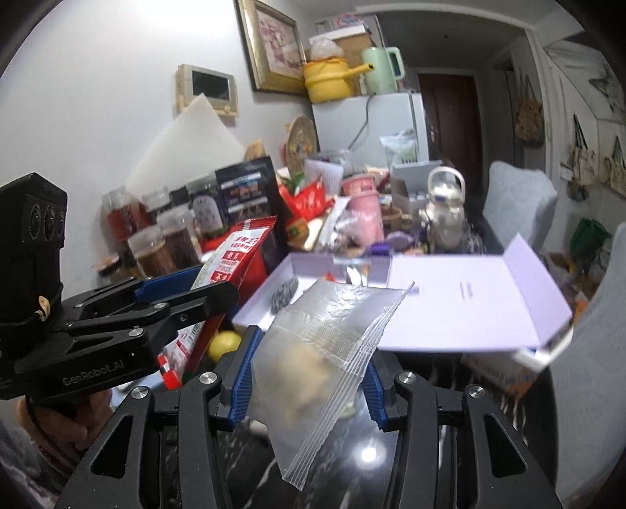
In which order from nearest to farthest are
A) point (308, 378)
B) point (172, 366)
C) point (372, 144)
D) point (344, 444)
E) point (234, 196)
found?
1. point (308, 378)
2. point (172, 366)
3. point (344, 444)
4. point (234, 196)
5. point (372, 144)

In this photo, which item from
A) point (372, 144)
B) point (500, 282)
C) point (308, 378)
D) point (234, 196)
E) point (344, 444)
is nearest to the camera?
point (308, 378)

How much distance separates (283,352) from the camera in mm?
99

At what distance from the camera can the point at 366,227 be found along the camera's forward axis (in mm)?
500

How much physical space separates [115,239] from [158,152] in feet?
0.714

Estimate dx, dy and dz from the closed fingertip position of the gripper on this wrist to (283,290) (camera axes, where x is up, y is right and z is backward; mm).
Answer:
(-9, -48, -331)

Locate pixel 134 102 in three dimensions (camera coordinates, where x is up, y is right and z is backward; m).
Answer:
(0.374, -0.394, -0.341)

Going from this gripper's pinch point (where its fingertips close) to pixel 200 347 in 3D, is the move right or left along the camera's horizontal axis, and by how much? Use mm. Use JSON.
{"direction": "left", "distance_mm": 67}

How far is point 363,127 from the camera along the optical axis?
3.033 ft

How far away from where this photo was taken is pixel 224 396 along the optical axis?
2.73 inches

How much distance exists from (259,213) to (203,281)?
0.356 metres

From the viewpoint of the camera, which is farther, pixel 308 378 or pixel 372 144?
pixel 372 144

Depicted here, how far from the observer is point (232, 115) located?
61.3cm

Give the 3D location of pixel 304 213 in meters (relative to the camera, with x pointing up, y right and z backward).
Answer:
(0.138, -0.011, -0.614)

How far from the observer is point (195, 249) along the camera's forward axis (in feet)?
1.207

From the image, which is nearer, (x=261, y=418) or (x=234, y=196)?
(x=261, y=418)

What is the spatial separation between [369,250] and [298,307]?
1.217ft

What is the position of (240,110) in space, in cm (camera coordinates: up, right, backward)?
(52.9, -22.9, -66.7)

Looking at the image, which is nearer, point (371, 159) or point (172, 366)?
point (172, 366)

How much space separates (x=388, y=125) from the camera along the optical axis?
2.877 ft

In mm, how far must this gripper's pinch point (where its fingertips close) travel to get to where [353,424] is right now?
199

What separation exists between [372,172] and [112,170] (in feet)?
2.532

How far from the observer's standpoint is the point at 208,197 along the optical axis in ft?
1.255

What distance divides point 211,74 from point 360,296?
757mm

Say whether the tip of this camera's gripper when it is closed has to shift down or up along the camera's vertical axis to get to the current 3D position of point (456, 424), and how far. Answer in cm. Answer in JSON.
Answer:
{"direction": "down", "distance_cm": 1.8}

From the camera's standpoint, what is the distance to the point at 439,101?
8.562 ft

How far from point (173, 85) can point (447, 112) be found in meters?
3.805
